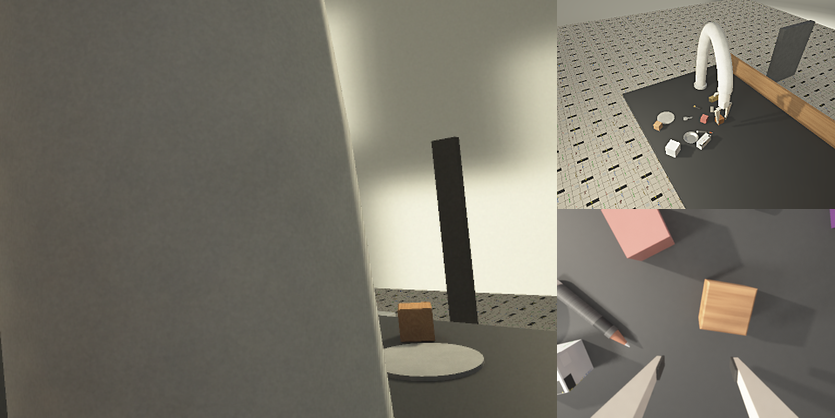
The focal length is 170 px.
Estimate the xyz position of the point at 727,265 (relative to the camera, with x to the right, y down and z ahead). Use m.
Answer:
(0.029, -0.044, 0.156)

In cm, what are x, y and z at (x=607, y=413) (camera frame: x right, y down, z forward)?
(-3.8, 4.3, 7.2)

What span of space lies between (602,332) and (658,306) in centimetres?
5.6

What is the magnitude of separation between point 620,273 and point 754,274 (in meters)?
0.124

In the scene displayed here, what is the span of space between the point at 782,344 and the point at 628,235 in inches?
6.73

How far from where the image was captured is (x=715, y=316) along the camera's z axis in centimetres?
12.8

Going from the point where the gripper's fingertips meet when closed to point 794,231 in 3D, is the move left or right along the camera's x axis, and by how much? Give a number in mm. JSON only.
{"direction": "right", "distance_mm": 86}

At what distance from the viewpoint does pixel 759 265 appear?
0.156 m

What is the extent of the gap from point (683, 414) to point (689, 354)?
7.6 cm

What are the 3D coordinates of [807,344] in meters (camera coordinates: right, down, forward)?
(0.117, 0.032, 0.176)

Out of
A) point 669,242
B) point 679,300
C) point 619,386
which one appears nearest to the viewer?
point 669,242

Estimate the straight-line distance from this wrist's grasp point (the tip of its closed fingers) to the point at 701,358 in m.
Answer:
0.053

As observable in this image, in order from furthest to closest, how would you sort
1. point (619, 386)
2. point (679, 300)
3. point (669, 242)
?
1. point (619, 386)
2. point (679, 300)
3. point (669, 242)

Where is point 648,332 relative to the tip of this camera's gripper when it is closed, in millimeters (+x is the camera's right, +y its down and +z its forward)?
(-49, -16, 44)

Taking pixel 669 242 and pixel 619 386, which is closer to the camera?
pixel 669 242

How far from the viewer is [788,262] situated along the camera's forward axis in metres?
0.156

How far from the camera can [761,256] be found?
0.154 metres

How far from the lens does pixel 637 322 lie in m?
0.167

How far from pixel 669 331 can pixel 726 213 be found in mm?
120

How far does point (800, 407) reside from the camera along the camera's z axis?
0.194 meters

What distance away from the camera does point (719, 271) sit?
0.515 ft

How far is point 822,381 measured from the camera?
0.186 metres

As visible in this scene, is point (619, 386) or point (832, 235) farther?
point (619, 386)

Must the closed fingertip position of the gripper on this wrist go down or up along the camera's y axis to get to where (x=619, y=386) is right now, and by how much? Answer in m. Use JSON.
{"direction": "down", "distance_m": 0.043}

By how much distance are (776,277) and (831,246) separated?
0.180ft

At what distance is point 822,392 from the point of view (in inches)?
7.47
